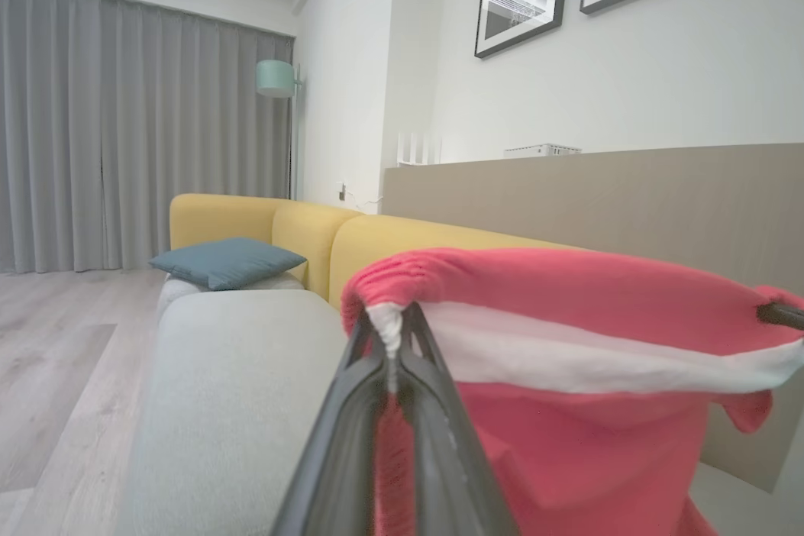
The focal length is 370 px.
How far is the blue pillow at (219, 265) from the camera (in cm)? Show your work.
Real size ≈ 50.8 cm
Edge pixels: (171, 274), (295, 253)
Apparent size = √((295 - 171)² + (274 - 253)²) = 126 px
Depth = focal length × real size / apparent size = 370 × 50.8 / 126 = 149.2 cm
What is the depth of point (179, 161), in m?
3.083
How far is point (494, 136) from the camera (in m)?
1.517
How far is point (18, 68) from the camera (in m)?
2.478
